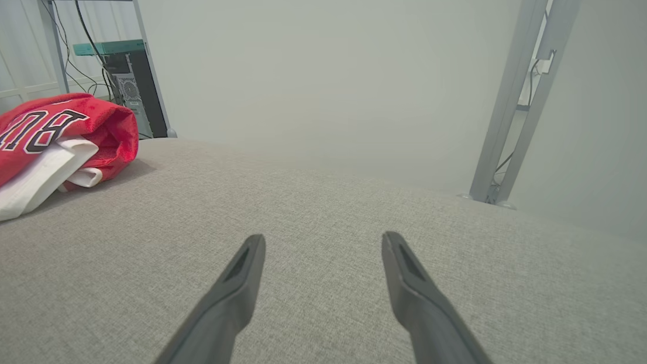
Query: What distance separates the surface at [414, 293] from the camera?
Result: 3.0 inches.
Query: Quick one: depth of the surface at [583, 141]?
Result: Maybe 17.8 inches.
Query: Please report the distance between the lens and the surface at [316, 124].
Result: 27.1 inches or so.
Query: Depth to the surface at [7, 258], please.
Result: I'd say 8.3 inches.
